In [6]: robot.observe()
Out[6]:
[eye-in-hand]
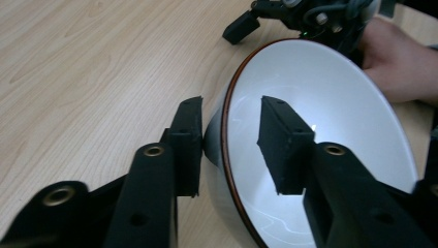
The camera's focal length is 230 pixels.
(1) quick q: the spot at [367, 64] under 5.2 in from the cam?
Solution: No.
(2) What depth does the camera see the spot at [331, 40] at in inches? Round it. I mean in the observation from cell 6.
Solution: 7
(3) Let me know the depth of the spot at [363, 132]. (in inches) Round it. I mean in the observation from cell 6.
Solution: 7
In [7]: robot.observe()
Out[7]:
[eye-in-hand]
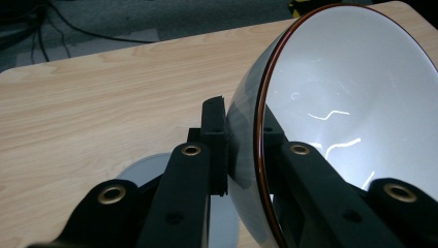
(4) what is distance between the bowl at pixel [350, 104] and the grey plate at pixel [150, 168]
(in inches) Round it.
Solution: 9
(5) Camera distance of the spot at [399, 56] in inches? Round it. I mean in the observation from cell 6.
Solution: 8
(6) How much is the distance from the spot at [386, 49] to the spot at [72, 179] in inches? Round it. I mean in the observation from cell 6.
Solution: 13
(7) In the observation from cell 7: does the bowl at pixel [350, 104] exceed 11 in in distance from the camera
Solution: No.
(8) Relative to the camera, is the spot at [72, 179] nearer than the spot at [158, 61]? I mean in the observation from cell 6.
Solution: Yes.
